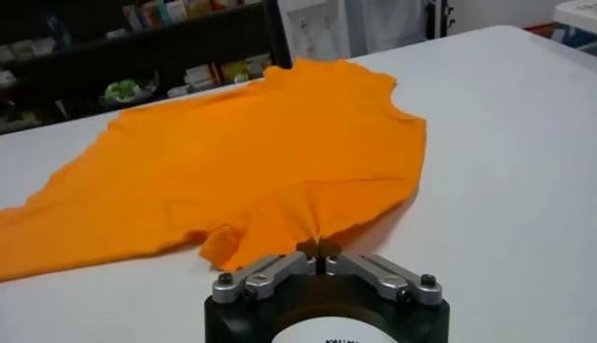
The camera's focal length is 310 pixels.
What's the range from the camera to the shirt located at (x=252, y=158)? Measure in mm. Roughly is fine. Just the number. 403
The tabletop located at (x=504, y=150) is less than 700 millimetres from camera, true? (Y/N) Y.
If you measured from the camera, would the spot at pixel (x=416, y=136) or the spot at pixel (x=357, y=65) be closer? spot at pixel (x=416, y=136)
